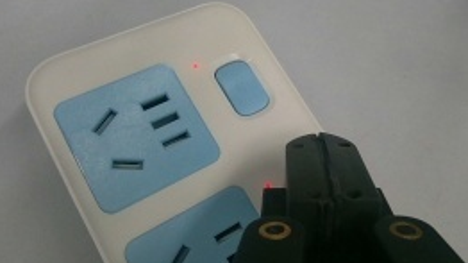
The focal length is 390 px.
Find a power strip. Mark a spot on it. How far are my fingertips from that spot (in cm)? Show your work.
Where the fingertips would meet: at (315, 169), depth ≈ 11.4 cm
Power strip: at (170, 111), depth ≈ 11.0 cm
Ahead = object depth - fingertip depth = 11.0 - 11.4 = -0.4 cm
Right of the fingertips ≈ -4.1 cm
Down from the fingertips ≈ -1.6 cm
Total distance = √(ahead² + right² + down²) = √((-0.4)² + (-4.1)² + (-1.6)²) = 4.4 cm
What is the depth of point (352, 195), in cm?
7.9
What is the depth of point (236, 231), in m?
0.103
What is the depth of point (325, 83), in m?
0.160
